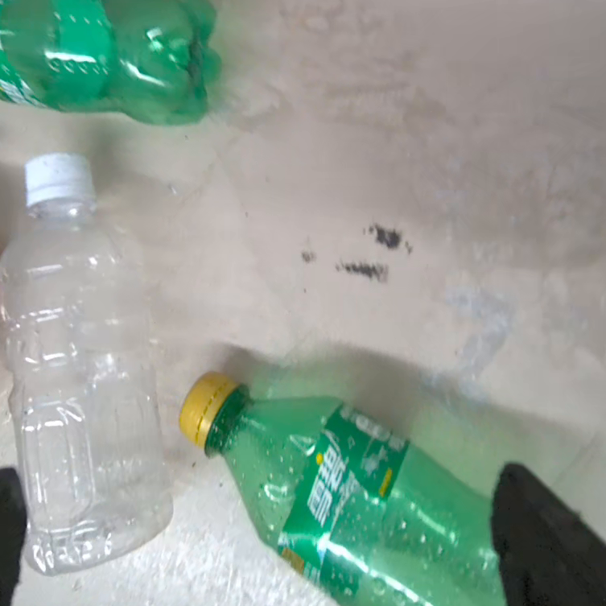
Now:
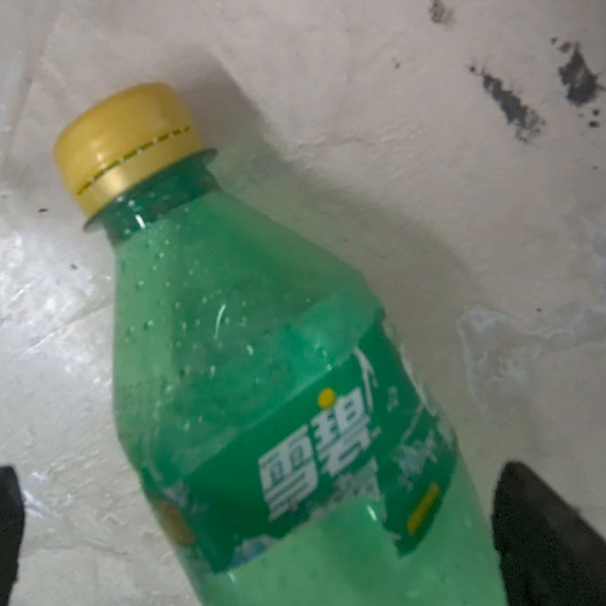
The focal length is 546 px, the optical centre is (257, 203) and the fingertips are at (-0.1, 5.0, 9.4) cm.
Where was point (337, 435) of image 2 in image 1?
[330, 471]
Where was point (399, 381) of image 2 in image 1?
[353, 433]
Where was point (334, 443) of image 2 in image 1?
[330, 475]
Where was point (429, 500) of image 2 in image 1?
[388, 477]
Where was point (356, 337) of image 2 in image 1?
[324, 424]
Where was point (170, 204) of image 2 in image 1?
[234, 421]
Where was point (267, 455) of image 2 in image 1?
[309, 498]
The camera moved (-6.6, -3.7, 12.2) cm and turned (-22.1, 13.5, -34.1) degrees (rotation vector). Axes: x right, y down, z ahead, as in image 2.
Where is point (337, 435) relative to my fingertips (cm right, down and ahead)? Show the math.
Match in image 1: (330, 471)
Lens distortion: small, but non-square pixels can throw off triangulation
Depth by eye ≈ 9.2 cm
Right of the camera ≈ 1.4 cm
Down from the camera ≈ 3.7 cm
From the fingertips = (right, down, depth) − fingertips = (1.4, 3.7, 9.2) − (-0.1, 5.0, 9.4) = (1.5, -1.3, -0.2) cm
Would closing now pinch that exact spot? maybe
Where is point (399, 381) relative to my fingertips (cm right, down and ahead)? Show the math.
Match in image 1: (353, 433)
Lens distortion: small
With the camera's turn undone = (353, 433) rotated by (22.1, -13.5, 34.1) degrees = (151, 198)
Shift in x = 151 − 399 = -248 px
Pixels from centre = 151 − 257 = -106 px
Depth = (focal length × move right − pixels from centre × move ahead) / shift = (546 × (-6.6) − (-106) × 12.2) / (-248) = (-3603.6 − (-1293.2)) / (-248) = -2310.4 / (-248) = 9.3 cm
Right of the camera ≈ 2.4 cm
Down from the camera ≈ 2.8 cm
From the fingertips = (right, down, depth) − fingertips = (2.4, 2.8, 9.3) − (-0.1, 5.0, 9.4) = (2.5, -2.2, -0.1) cm
Would closing now pinch that exact spot? no
